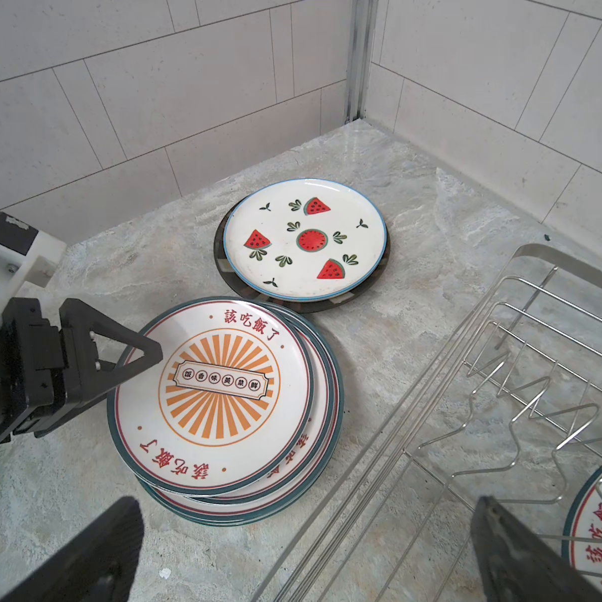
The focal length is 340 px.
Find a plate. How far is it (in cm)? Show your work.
Position in the image: (306, 231)
Edges: (223, 240), (385, 240)
Apparent size = 385 - 223 = 162 px
True size ≈ 20.6 cm
Distance = focal length * true size / apparent size = 340 * 20.6 / 162 = 43.2 cm
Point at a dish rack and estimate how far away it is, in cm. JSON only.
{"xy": [551, 381], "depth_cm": 34.6}
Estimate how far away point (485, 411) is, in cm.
33.2
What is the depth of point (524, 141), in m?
0.47
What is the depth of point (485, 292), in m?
0.41
